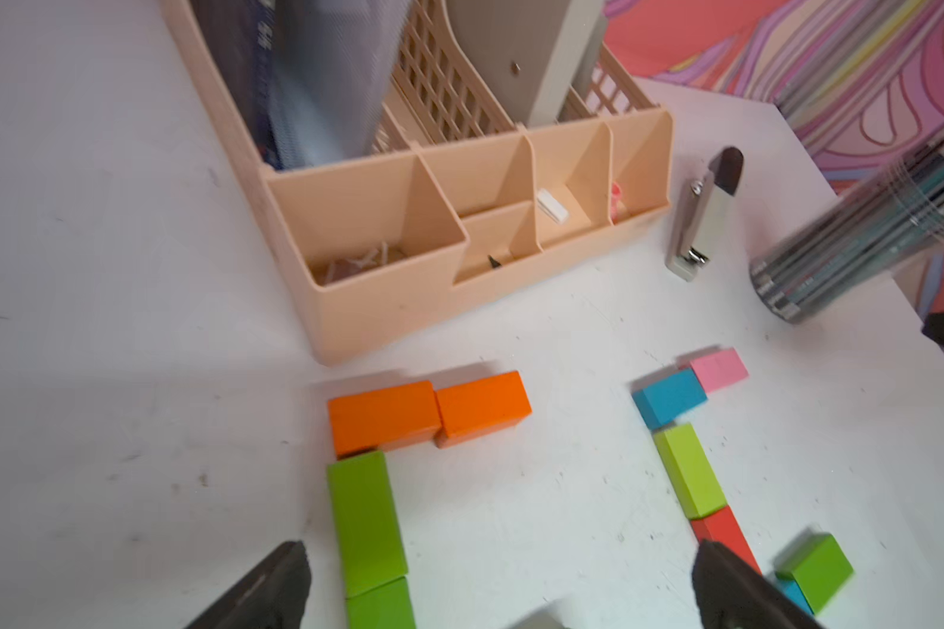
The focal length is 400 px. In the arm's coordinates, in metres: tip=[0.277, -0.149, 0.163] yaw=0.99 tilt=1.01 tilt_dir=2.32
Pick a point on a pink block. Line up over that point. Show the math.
Pink block: at (719, 368)
Going straight down, the gripper lands at: (407, 567)
Gap right in the picture ≈ 0.251 m
Gap up in the picture ≈ 0.141 m
Picture right, in the arm's axes = (cos(yaw), sin(yaw)) = (cos(0.99), sin(0.99)) = (0.549, 0.836)
Picture up, in the arm's axes = (-sin(yaw), cos(yaw)) = (-0.836, 0.549)
Move = gap right * picture right + gap up * picture up = 0.251 * (0.549, 0.836) + 0.141 * (-0.836, 0.549) = (0.020, 0.287) m
New position = tip + move = (0.277, -0.149) + (0.020, 0.287) = (0.297, 0.138) m
Distance to move = sqrt(0.020^2 + 0.287^2) = 0.288 m
Already lined up (within 0.02 m)? 0.288 >= 0.02, so no
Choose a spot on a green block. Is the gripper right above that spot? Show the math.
Green block: at (373, 562)
Going straight down, the gripper lands at: (407, 567)
Gap right in the picture ≈ -0.017 m
Gap up in the picture ≈ 0.002 m
Picture right, in the arm's axes = (cos(yaw), sin(yaw)) = (cos(0.99), sin(0.99)) = (0.549, 0.836)
Picture up, in the arm's axes = (-sin(yaw), cos(yaw)) = (-0.836, 0.549)
Move = gap right * picture right + gap up * picture up = -0.017 * (0.549, 0.836) + 0.002 * (-0.836, 0.549) = (-0.011, -0.013) m
New position = tip + move = (0.277, -0.149) + (-0.011, -0.013) = (0.266, -0.162) m
Distance to move = sqrt((-0.011)^2 + (-0.013)^2) = 0.017 m
Lined up (within 0.02 m)? 0.017 < 0.02, so yes
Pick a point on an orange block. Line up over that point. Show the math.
Orange block: at (485, 406)
Going straight down, the gripper lands at: (407, 567)
Gap right in the picture ≈ 0.038 m
Gap up in the picture ≈ 0.081 m
Picture right, in the arm's axes = (cos(yaw), sin(yaw)) = (cos(0.99), sin(0.99)) = (0.549, 0.836)
Picture up, in the arm's axes = (-sin(yaw), cos(yaw)) = (-0.836, 0.549)
Move = gap right * picture right + gap up * picture up = 0.038 * (0.549, 0.836) + 0.081 * (-0.836, 0.549) = (-0.047, 0.076) m
New position = tip + move = (0.277, -0.149) + (-0.047, 0.076) = (0.230, -0.073) m
Distance to move = sqrt((-0.047)^2 + 0.076^2) = 0.089 m
Already lined up (within 0.02 m)? 0.089 >= 0.02, so no
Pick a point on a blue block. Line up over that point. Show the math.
Blue block: at (675, 393)
Going straight down, the gripper lands at: (407, 567)
Gap right in the picture ≈ 0.198 m
Gap up in the picture ≈ 0.113 m
Picture right, in the arm's axes = (cos(yaw), sin(yaw)) = (cos(0.99), sin(0.99)) = (0.549, 0.836)
Picture up, in the arm's axes = (-sin(yaw), cos(yaw)) = (-0.836, 0.549)
Move = gap right * picture right + gap up * picture up = 0.198 * (0.549, 0.836) + 0.113 * (-0.836, 0.549) = (0.014, 0.228) m
New position = tip + move = (0.277, -0.149) + (0.014, 0.228) = (0.291, 0.079) m
Distance to move = sqrt(0.014^2 + 0.228^2) = 0.228 m
Already lined up (within 0.02 m)? 0.228 >= 0.02, so no
